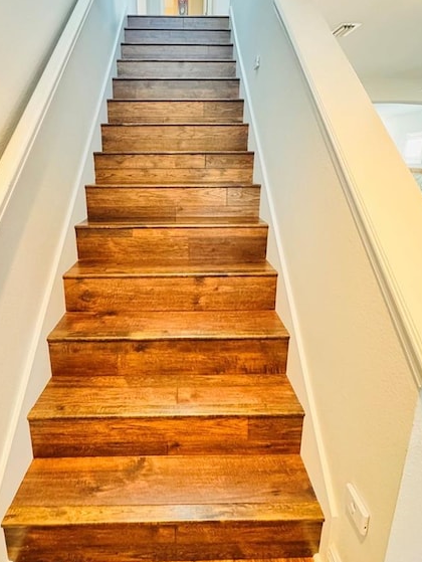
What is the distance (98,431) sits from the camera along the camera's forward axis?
3.98ft

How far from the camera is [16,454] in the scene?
43.5 inches

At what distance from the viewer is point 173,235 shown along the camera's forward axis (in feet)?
5.46

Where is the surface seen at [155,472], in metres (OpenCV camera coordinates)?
(-0.20, 0.64, 1.22)

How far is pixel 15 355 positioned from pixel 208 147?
5.55 ft

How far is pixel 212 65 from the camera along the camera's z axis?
261cm

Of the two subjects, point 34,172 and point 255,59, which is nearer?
point 34,172

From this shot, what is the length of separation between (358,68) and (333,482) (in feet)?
10.8

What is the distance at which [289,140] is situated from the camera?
1380 millimetres

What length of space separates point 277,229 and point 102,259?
0.89 m

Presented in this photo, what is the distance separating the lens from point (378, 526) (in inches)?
34.2

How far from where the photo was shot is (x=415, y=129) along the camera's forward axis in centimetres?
586

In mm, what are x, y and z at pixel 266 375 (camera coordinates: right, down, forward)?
(220, 371, 1442)

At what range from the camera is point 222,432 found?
125 centimetres

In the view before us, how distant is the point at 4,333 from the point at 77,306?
0.50m

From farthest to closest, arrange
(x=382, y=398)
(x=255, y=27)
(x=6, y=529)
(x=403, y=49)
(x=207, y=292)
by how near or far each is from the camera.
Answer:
(x=403, y=49) → (x=255, y=27) → (x=207, y=292) → (x=6, y=529) → (x=382, y=398)

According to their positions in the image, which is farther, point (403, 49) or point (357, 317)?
point (403, 49)

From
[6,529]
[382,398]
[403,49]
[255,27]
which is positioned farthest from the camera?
[403,49]

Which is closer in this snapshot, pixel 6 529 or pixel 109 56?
pixel 6 529

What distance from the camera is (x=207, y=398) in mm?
1297

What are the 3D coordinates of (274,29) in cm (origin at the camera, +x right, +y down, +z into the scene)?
(32, -127, 155)

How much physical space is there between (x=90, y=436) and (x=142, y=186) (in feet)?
4.10

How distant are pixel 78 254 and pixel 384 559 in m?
1.54
